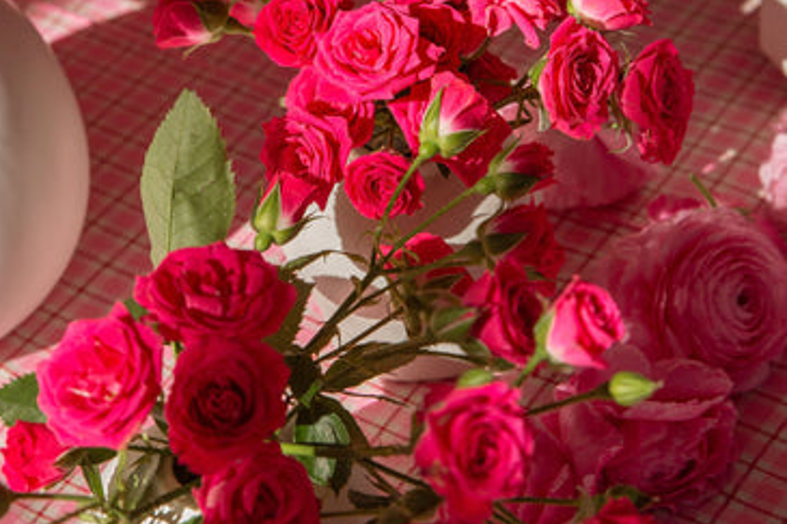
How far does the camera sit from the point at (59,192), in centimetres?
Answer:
90.9
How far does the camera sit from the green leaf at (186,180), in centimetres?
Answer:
78.6
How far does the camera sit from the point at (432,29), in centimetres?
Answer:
80.4
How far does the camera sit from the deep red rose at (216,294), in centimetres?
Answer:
70.8
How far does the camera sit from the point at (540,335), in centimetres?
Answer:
70.8
